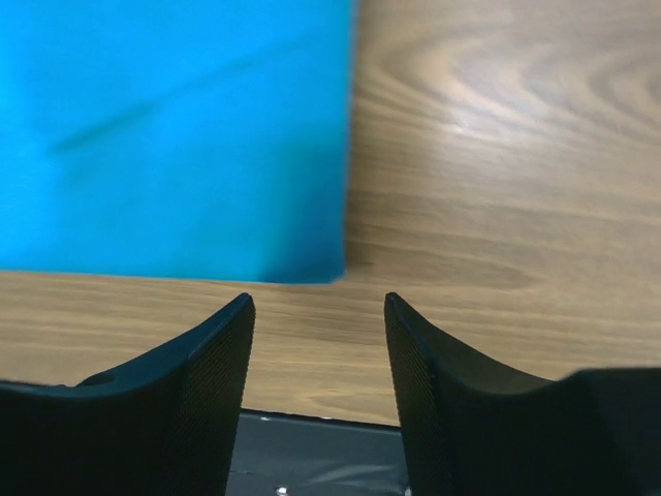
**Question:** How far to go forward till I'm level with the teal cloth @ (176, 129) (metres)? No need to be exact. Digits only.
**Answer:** 0.03

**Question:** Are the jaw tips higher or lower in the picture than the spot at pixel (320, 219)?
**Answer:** lower

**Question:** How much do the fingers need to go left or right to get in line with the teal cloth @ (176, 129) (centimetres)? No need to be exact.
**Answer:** left: 4

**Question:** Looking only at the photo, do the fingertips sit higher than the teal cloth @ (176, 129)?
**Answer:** no

